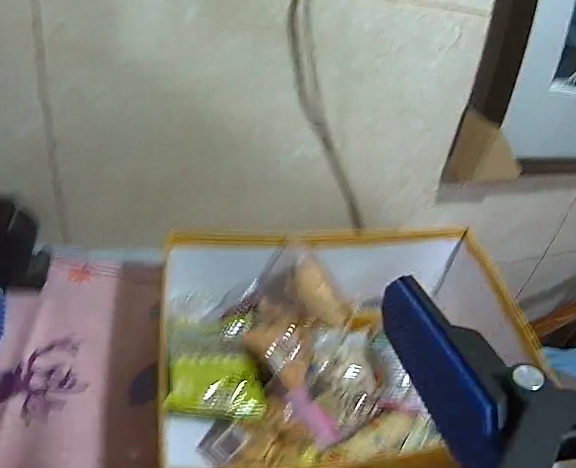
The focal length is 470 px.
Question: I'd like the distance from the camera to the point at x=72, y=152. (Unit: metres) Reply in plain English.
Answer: The distance between the lens and the point at x=72, y=152 is 0.455 m.

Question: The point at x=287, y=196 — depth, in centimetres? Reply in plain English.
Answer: The z-distance from the camera to the point at x=287, y=196 is 55.3 cm.

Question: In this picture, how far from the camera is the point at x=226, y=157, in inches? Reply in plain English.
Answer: The point at x=226, y=157 has a depth from the camera of 19.6 in.

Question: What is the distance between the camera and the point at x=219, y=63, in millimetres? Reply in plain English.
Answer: The point at x=219, y=63 appears at a camera distance of 423 mm.

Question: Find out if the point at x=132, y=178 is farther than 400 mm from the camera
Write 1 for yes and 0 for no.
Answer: 1

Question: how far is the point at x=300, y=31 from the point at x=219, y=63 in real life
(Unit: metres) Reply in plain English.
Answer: distance from the point at x=219, y=63 to the point at x=300, y=31 is roughly 0.086 m

